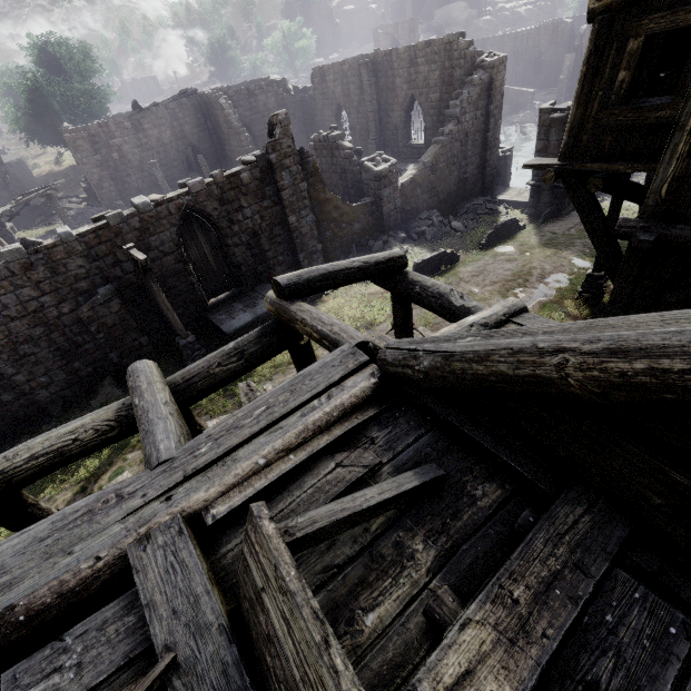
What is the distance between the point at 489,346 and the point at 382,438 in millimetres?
1375

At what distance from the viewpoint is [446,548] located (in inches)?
95.8

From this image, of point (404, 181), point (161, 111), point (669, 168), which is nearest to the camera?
point (669, 168)

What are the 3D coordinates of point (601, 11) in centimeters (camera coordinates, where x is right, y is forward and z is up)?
(436, 599, 568)

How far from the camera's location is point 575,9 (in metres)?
65.7

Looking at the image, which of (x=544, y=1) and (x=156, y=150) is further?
(x=544, y=1)

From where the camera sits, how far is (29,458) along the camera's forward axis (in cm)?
437

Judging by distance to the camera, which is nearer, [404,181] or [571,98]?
[404,181]

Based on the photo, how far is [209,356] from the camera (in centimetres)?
539

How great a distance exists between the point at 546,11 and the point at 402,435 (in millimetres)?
110800

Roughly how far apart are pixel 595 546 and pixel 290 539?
5.86 feet

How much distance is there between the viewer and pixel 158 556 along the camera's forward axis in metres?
2.48

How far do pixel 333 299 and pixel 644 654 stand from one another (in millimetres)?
14567

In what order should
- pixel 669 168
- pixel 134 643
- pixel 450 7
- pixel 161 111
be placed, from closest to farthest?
1. pixel 134 643
2. pixel 669 168
3. pixel 161 111
4. pixel 450 7

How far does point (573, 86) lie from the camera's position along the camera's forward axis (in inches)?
1721

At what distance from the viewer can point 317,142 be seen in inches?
805

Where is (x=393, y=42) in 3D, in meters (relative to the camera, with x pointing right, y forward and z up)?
(7.30, 53.61, 46.00)

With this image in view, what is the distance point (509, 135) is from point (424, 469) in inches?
2107

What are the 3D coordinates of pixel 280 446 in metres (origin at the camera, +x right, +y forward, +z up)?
(-0.55, 3.03, -0.86)

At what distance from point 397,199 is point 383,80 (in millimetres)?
13475

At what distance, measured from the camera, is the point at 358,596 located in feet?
7.54

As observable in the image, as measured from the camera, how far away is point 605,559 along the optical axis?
6.72 ft

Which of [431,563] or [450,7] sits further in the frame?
[450,7]
